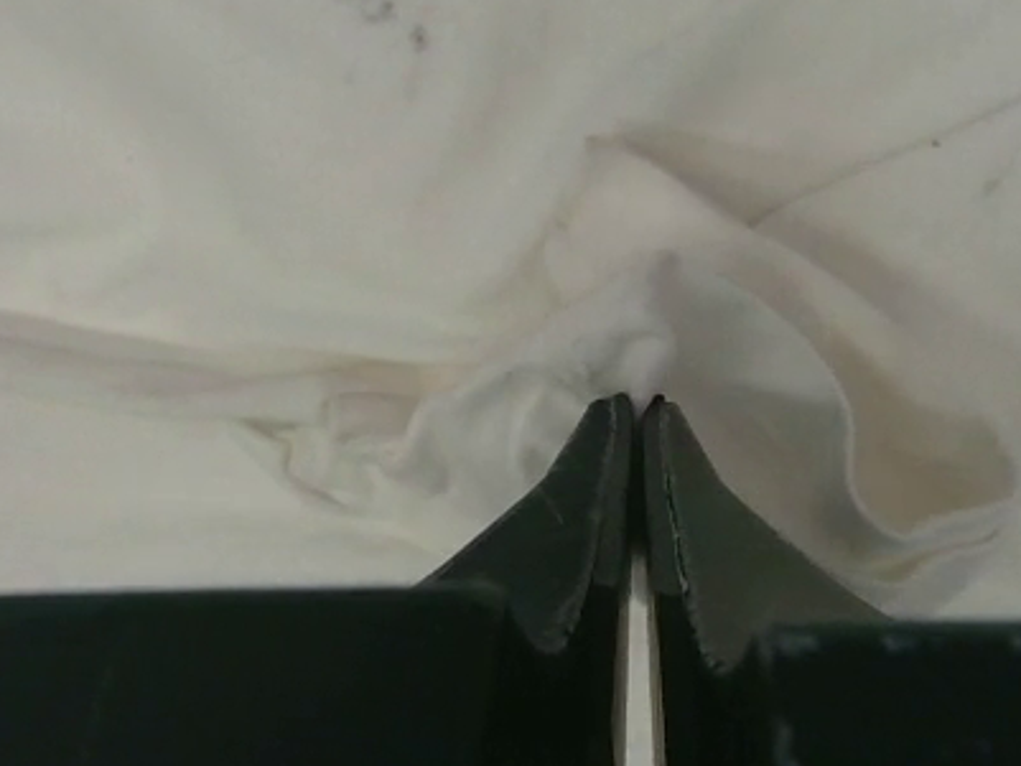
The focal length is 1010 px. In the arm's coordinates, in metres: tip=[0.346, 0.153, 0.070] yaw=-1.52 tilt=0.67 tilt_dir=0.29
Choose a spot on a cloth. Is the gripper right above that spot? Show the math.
Cloth: pixel (255, 194)
Where the gripper would land: (655, 394)
Error right in the picture ~ -0.086 m
Error up in the picture ~ 0.027 m
Picture right, in the arm's axes = (cos(yaw), sin(yaw)) = (cos(-1.52), sin(-1.52)) = (0.051, -0.999)
Picture up, in the arm's axes = (-sin(yaw), cos(yaw)) = (0.999, 0.051)
Move = error right * picture right + error up * picture up = -0.086 * (0.051, -0.999) + 0.027 * (0.999, 0.051) = (0.023, 0.087) m
Goal = tip + move = (0.346, 0.153) + (0.023, 0.087) = (0.369, 0.240) m
Distance to move = sqrt(0.023**2 + 0.087**2) = 0.090 m
Lined up (within 0.02 m)? 0.090 >= 0.02, so no
